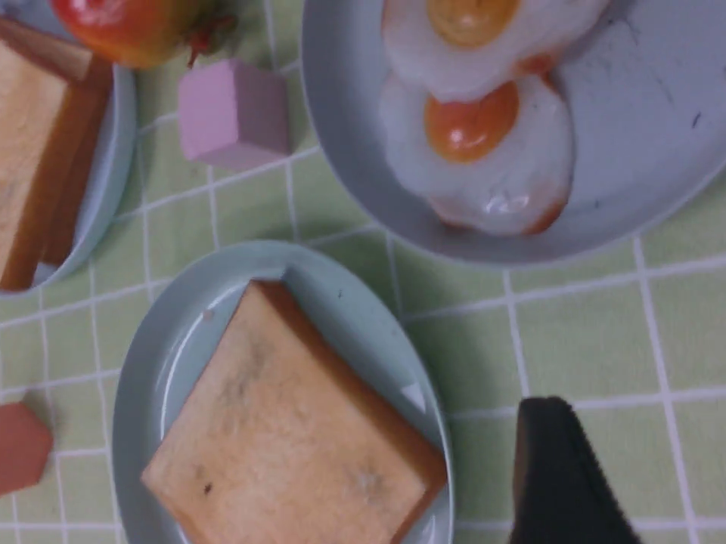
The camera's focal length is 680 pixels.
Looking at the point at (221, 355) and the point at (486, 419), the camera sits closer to the point at (486, 419).
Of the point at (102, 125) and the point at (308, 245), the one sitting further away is the point at (102, 125).
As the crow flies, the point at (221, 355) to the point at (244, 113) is 109 millimetres.
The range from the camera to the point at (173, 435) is 330 millimetres.
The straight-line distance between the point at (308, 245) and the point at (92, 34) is 132 millimetres.
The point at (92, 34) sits 307 millimetres from the camera.
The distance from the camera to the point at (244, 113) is 301 millimetres.
